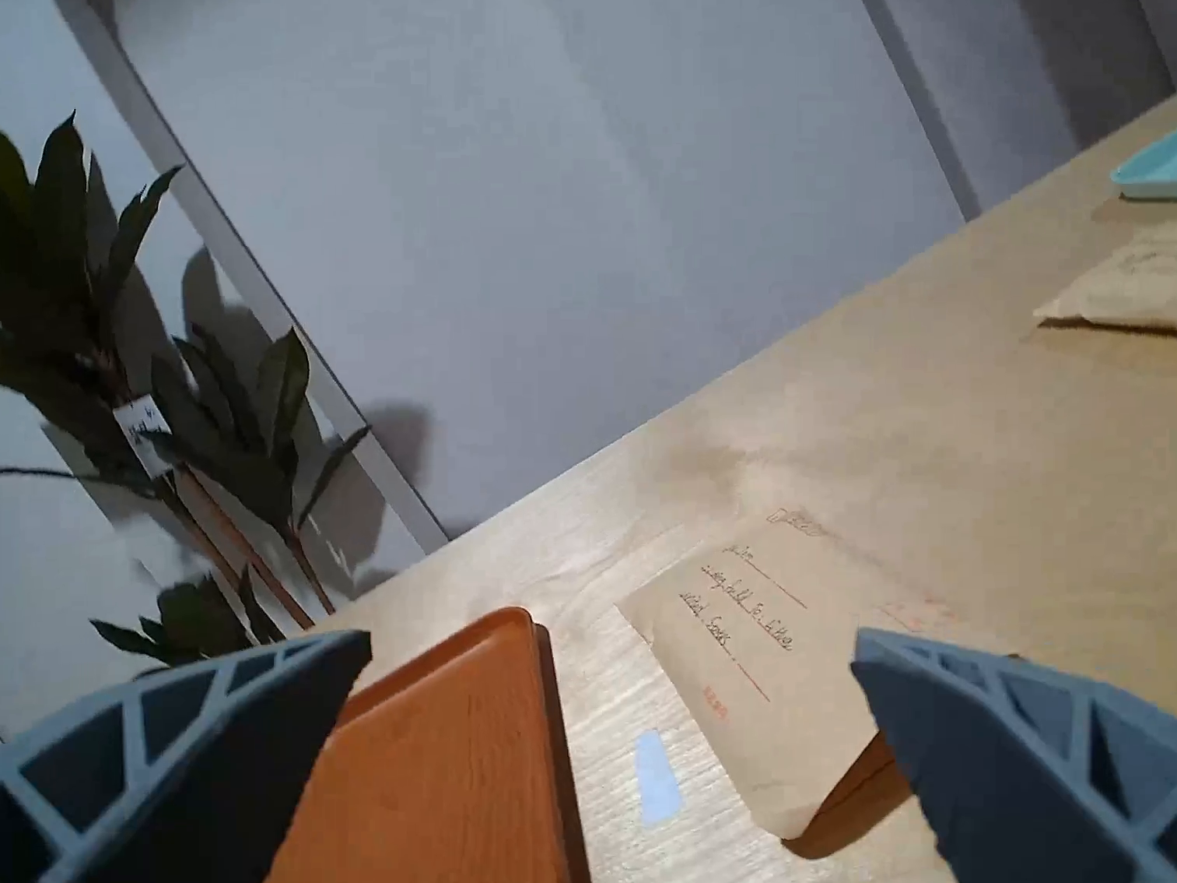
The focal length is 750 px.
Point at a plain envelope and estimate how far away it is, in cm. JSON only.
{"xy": [773, 652], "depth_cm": 24.2}
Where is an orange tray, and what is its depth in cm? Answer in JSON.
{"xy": [415, 876], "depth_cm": 27.2}
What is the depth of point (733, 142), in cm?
143.6
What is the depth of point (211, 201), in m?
1.450
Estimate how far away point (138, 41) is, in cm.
138.7
